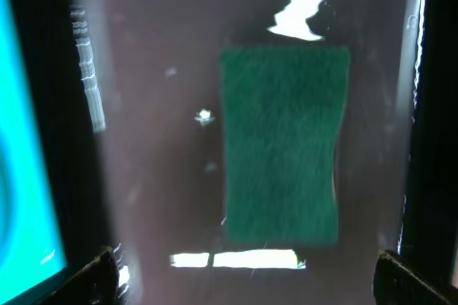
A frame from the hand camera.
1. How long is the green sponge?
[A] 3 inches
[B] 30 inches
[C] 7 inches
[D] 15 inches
[A] 3 inches
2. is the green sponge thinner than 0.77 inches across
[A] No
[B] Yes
[A] No
